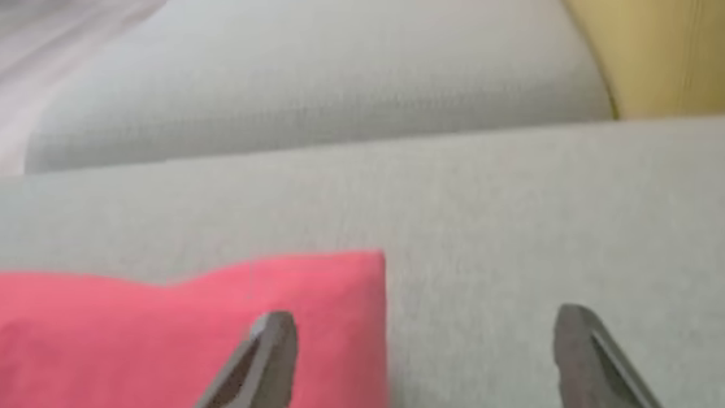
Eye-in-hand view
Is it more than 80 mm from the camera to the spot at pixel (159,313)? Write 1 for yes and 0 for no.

1

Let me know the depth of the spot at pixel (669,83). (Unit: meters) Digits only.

0.497

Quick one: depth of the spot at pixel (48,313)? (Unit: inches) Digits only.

6.9

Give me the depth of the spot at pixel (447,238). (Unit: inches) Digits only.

10.6

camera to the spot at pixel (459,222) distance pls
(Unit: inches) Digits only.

11.1

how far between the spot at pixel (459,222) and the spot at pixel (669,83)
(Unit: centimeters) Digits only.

31.1

